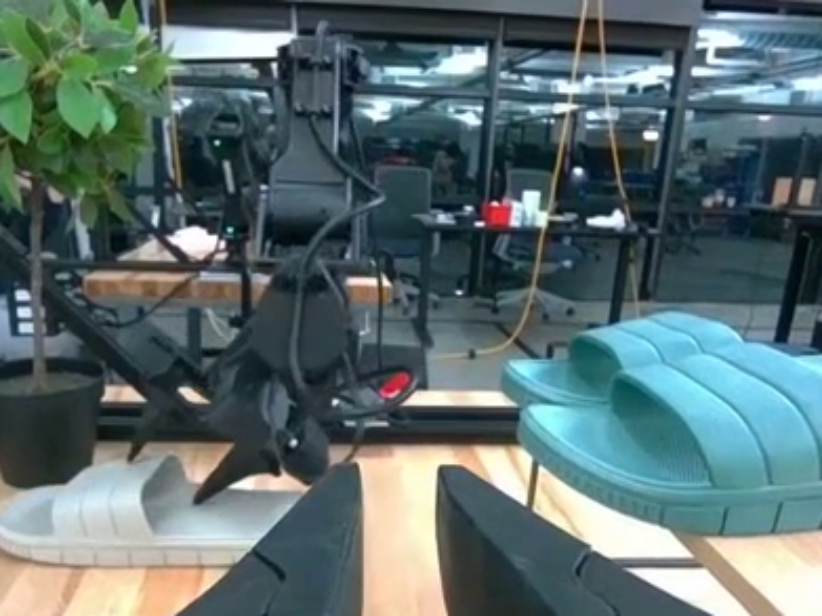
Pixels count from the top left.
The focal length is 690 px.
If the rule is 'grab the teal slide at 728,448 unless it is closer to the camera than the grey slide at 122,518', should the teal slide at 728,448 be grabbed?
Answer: No.
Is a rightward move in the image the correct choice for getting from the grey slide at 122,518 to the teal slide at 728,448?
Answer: Yes.
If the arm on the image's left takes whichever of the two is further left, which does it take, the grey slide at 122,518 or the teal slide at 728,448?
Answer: The grey slide.
